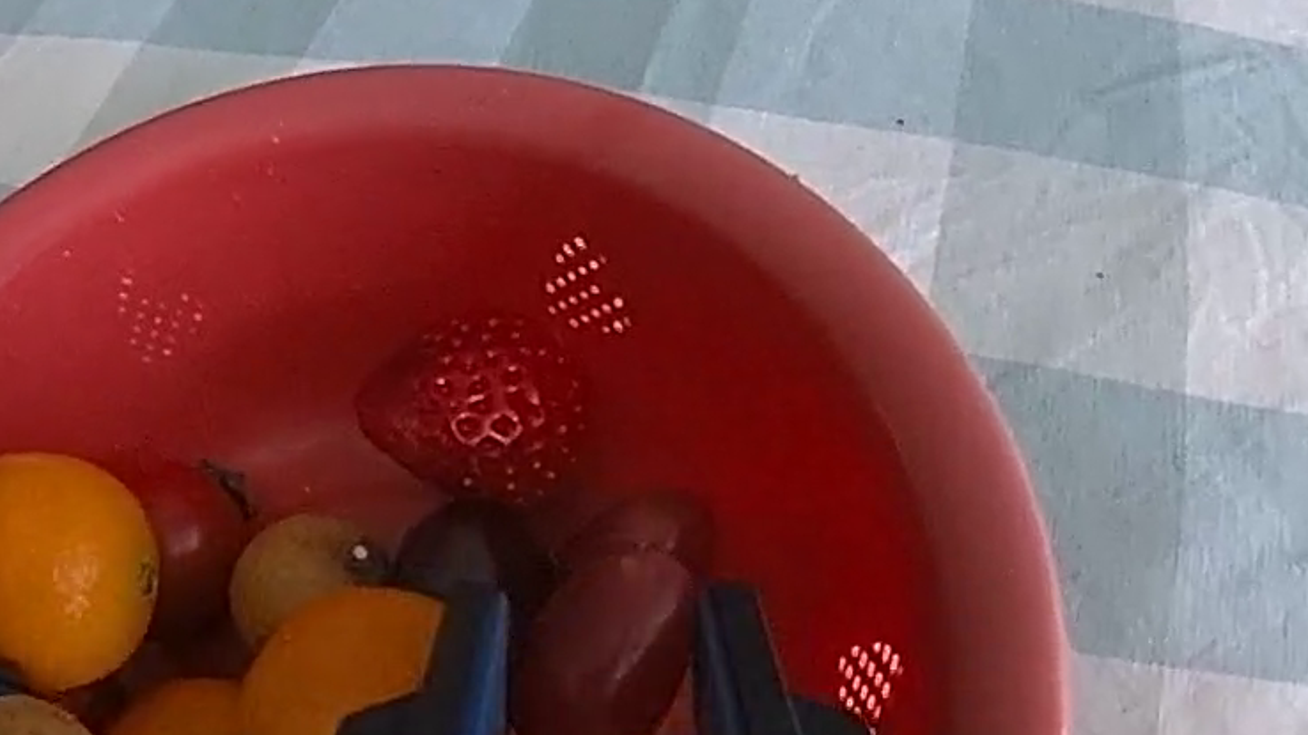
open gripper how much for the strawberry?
It measures about 33 mm.
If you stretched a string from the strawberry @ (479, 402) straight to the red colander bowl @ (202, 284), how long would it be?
Around 59 mm.
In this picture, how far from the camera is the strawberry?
Somewhere near 164 mm.
